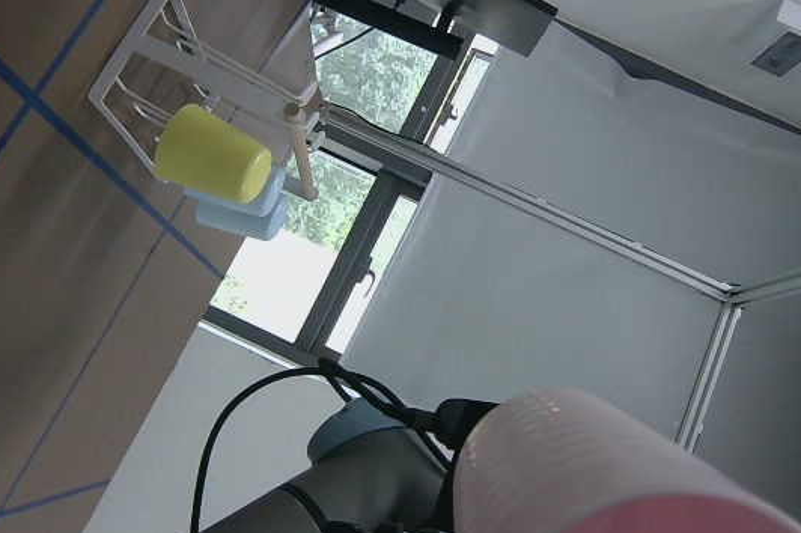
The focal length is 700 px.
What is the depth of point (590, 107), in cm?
286.1
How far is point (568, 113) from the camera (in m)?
2.85
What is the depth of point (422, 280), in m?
2.61
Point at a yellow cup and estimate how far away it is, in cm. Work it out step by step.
Pixel: (202, 154)
Edge pixels: (162, 133), (264, 184)
Size in the image = sqrt((264 - 162)^2 + (184 - 133)^2) = 114 px
True size ≈ 9.8 cm
Depth = focal length * true size / size in the image = 700 * 9.8 / 114 = 60.2 cm
